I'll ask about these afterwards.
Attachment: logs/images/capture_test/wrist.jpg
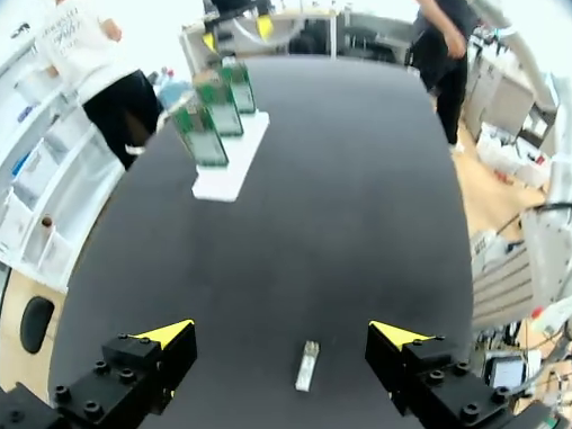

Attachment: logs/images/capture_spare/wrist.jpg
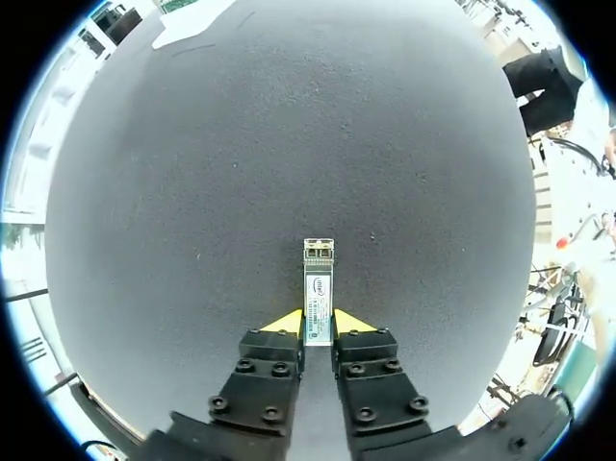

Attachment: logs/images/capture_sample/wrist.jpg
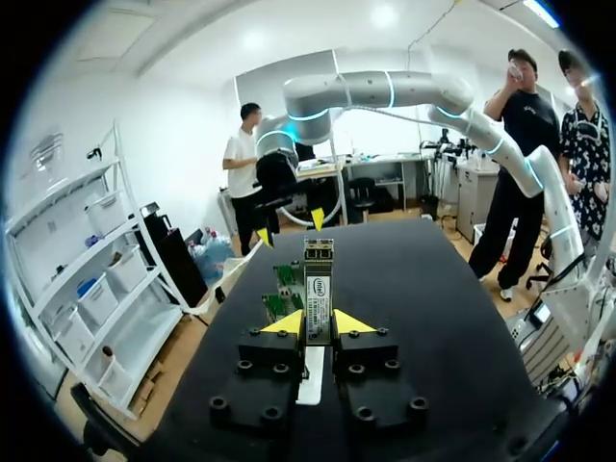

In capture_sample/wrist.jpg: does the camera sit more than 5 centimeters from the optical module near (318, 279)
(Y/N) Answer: Y.
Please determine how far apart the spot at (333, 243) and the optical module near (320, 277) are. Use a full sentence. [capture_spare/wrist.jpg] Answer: From the spot at (333, 243) to the optical module near (320, 277) it is 1.7 centimeters.
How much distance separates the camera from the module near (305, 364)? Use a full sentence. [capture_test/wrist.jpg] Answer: The camera sees the module near (305, 364) at a depth of 22.1 centimeters.
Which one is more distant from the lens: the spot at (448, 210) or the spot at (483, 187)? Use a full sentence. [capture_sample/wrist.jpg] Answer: Of the two, the spot at (448, 210) and the spot at (483, 187), the farther is the spot at (448, 210).
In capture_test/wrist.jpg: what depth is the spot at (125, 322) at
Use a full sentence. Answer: The z-distance from the camera to the spot at (125, 322) is 26.6 centimeters.
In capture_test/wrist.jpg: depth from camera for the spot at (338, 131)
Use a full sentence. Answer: The camera is separated from the spot at (338, 131) by 44.3 centimeters.
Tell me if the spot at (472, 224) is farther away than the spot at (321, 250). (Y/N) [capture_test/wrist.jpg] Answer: Y.
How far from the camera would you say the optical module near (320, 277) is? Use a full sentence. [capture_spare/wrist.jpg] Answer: The distance from the camera to the optical module near (320, 277) is 9.6 centimeters.
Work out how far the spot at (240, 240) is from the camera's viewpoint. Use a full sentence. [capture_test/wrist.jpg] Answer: The spot at (240, 240) lies at roughly 32.8 centimeters from the camera.
